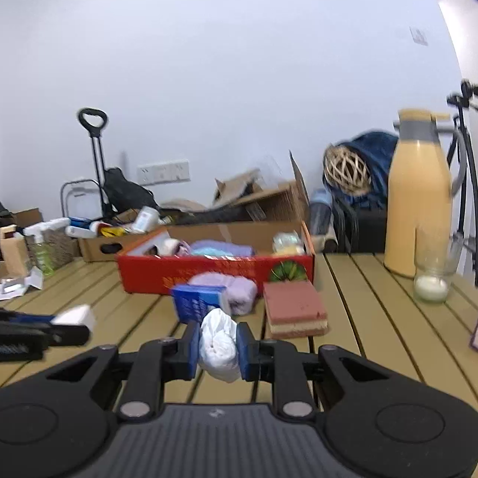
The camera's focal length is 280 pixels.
1. Tell me how wide the pink layered sponge is. [centimeters] Digits only.
7
2. depth from camera for the pink layered sponge
[centimeters] Digits only.
32
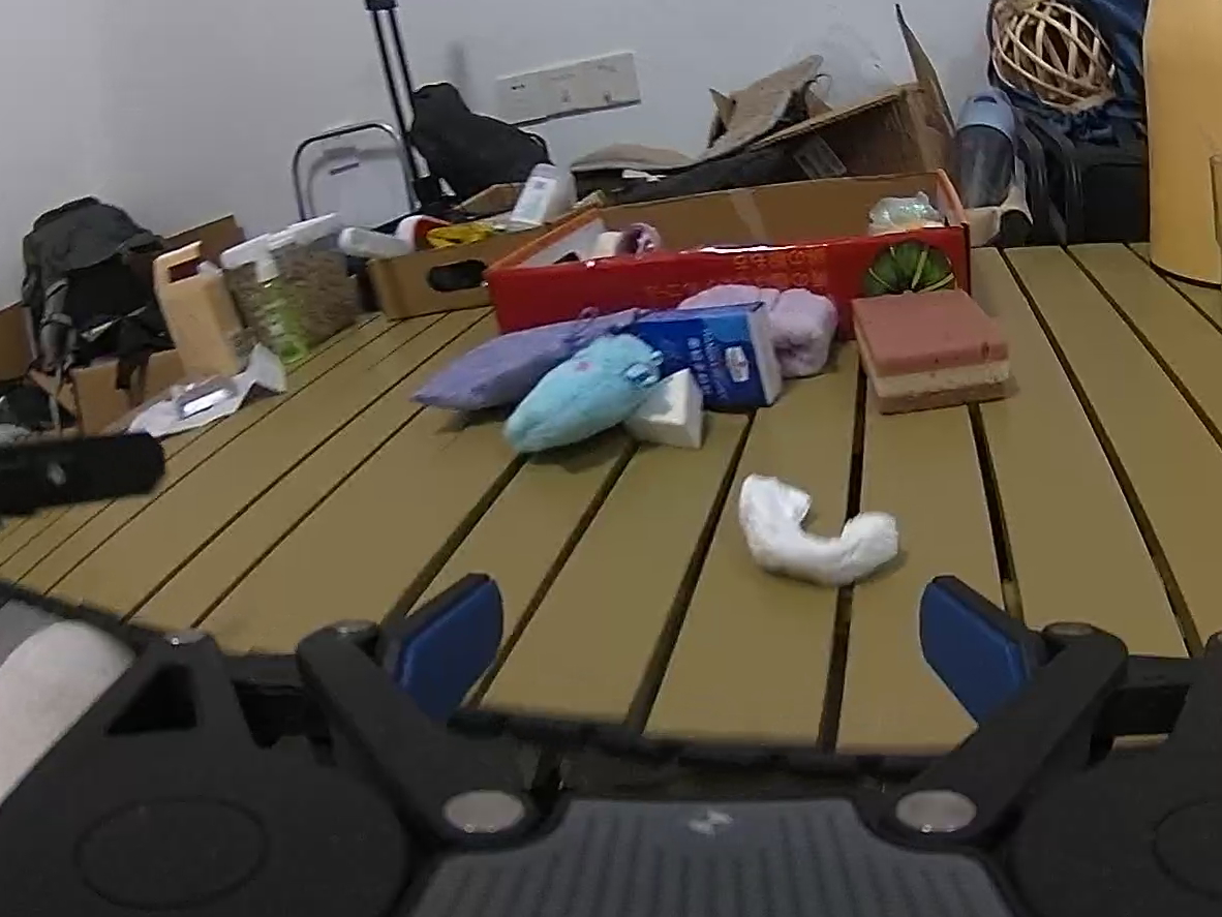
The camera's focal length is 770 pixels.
3. Tell me how wide the plush is. [centimeters] Digits only.
4
4. depth from camera for the plush
[centimeters] Digits only.
37
